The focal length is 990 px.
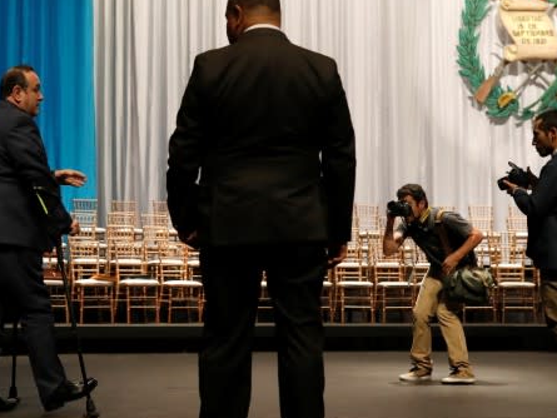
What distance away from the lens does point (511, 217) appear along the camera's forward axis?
11.6 meters

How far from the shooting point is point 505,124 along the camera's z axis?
12569 millimetres

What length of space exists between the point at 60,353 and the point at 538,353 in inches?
145

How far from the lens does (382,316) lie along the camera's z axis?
9.42 m

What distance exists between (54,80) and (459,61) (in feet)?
16.6

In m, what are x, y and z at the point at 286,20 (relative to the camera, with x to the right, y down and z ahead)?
(0.09, -2.37, 12.49)

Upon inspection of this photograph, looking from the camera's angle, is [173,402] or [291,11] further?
[291,11]

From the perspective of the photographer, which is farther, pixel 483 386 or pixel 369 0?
pixel 369 0

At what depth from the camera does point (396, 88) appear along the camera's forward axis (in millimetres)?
12563

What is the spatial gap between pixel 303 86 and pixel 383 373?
11.8 ft

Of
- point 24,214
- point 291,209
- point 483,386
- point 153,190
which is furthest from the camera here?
point 153,190

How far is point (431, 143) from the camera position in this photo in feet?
41.2

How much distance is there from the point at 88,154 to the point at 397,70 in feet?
13.2

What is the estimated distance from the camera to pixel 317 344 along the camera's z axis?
9.20 ft

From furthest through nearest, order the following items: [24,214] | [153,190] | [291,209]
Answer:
[153,190] → [24,214] → [291,209]

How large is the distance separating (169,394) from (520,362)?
296 centimetres

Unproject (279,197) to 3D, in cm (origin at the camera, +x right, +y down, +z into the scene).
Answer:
(0, -3, 275)

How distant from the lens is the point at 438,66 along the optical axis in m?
12.6

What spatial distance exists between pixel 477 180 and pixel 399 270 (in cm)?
289

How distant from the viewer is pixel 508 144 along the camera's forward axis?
12.5 m

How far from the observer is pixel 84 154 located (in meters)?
12.2

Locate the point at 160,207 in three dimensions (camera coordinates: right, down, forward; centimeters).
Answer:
(-140, -2, 1176)
